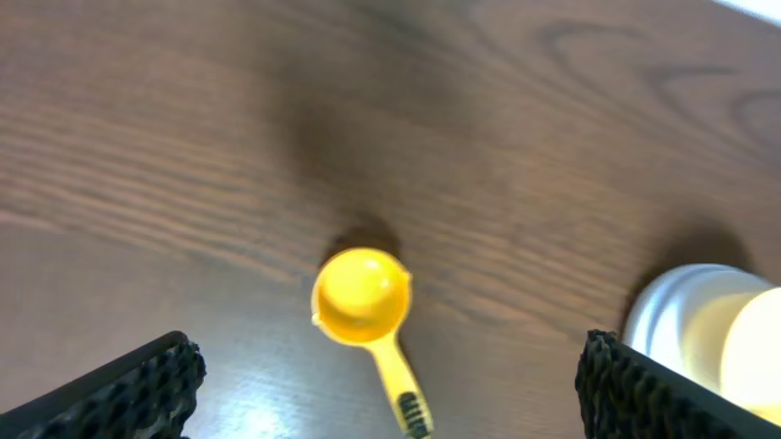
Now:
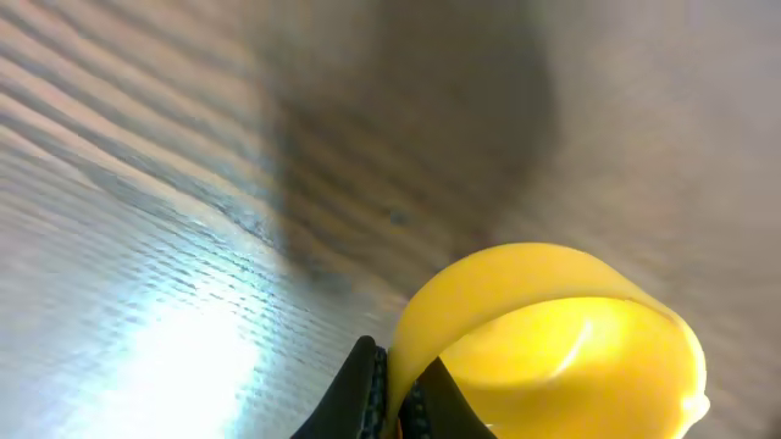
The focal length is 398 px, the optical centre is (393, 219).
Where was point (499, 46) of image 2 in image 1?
[365, 142]
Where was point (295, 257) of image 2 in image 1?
[291, 272]
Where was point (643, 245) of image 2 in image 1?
[484, 218]
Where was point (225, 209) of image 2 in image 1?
[251, 256]
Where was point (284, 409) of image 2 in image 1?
[306, 355]
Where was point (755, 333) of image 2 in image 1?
[580, 251]
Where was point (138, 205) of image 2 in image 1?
[211, 265]
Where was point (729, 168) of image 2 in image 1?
[519, 163]
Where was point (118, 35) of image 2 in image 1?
[189, 191]
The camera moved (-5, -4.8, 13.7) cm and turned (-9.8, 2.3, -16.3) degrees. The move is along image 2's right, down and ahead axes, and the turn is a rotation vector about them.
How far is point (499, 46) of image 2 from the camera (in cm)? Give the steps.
In image 1: (365, 142)
Lens distortion: small
With the camera's turn undone = (365, 142) rotated by (9.8, -2.3, 16.3) degrees = (381, 61)
Disparity in x = 381 − 499 = -118 px
Pixels from centre = 381 − 393 = -12 px
Depth = (focal length × move right − pixels from centre × move ahead) / disparity = (398 × (-5) − (-12) × 13.7) / (-118) = (-1990 − (-164.4)) / (-118) = -1825.6 / (-118) = 15.5 cm
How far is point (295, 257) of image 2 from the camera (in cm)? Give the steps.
In image 1: (291, 272)
Lens distortion: small
With the camera's turn undone = (291, 272) rotated by (9.8, -2.3, 16.3) degrees = (273, 171)
Disparity in y = 171 − 257 = -86 px
Pixels from centre = 171 − 219 = -48 px
Depth = (focal length × move down − pixels from centre × move ahead) / disparity = (398 × (-4.8) − (-48) × 13.7) / (-86) = (-1910.4 − (-657.6)) / (-86) = -1252.8 / (-86) = 14.6 cm
